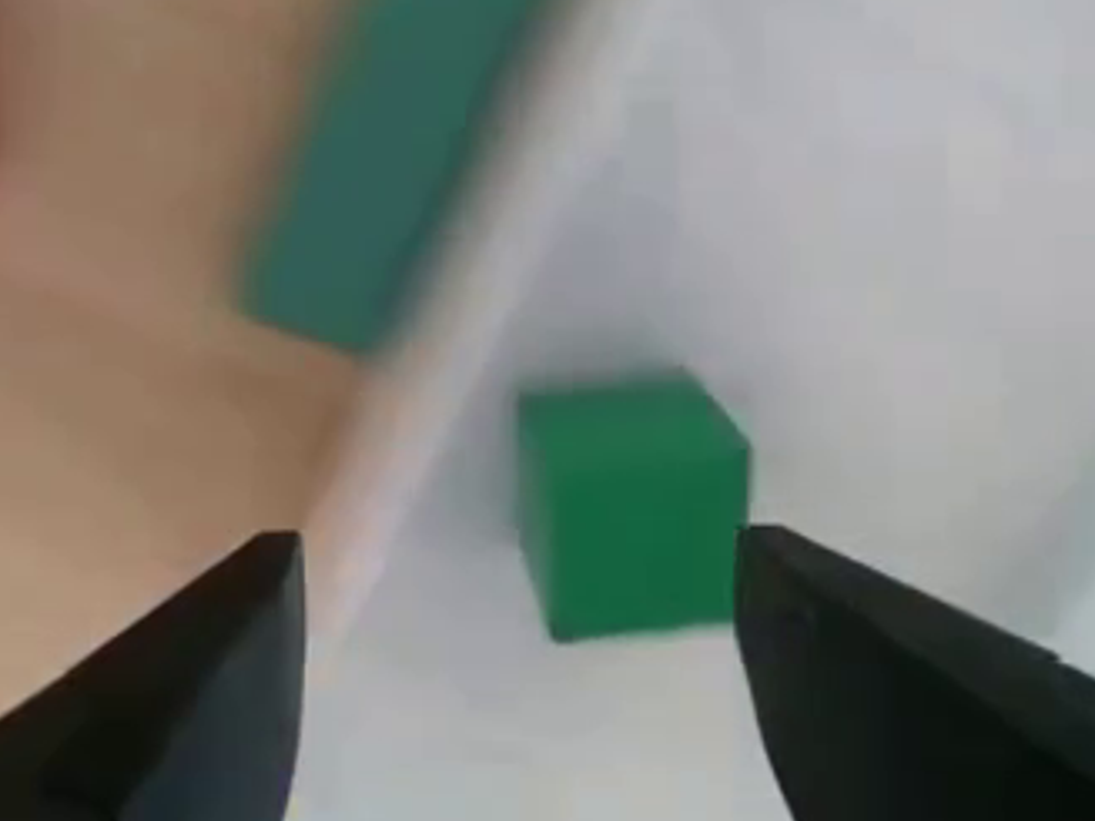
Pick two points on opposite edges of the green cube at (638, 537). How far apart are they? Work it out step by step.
True size ≈ 4.3 cm
Endpoints: (621, 373), (648, 630)
Size in the image = sqrt((648 - 621)^2 + (630 - 373)^2) = 258 px
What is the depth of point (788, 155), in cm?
17.2
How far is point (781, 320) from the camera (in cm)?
18.1
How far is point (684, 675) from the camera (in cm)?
21.1
